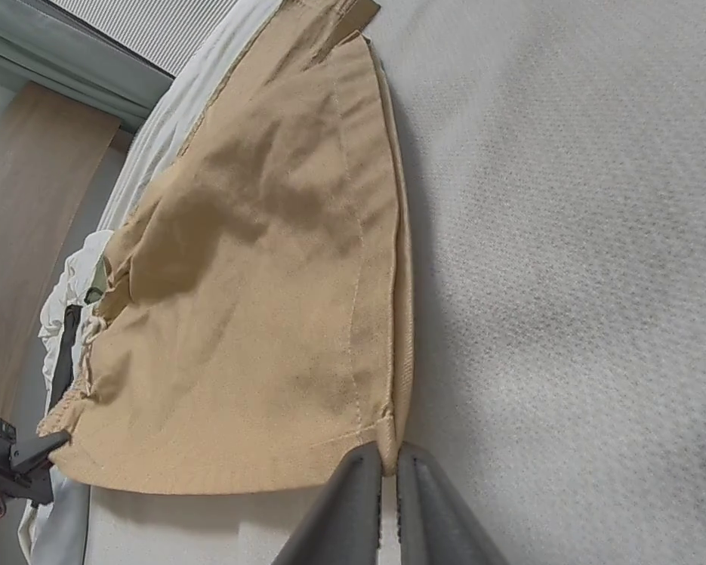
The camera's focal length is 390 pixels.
**distance the surface at (246, 412) and the surface at (487, 453)
(Unit: millimeters)**
99 millimeters or so.

**For the log: distance between the surface at (658, 44) and the surface at (278, 446)? (Unit: millimeters)**
roughly 183 millimeters

**I want to know how far the surface at (278, 446) is from the camera. (Unit: millimeters)**
It's 134 millimeters away.

**How far away does the surface at (658, 44) sit from the point where this was shot? (Unit: millimeters)**
I'd estimate 84 millimeters.

**How far is the surface at (553, 535) from me, looking through this camera? (Unit: millimeters)**
The depth is 76 millimeters.

**If I'm looking through this camera, how far away is the surface at (246, 412)? (Unit: millimeters)**
Close to 155 millimeters.

**Work out how far the surface at (648, 12) is from the camera's viewpoint. (Unit: millimeters)**
88 millimeters or so.

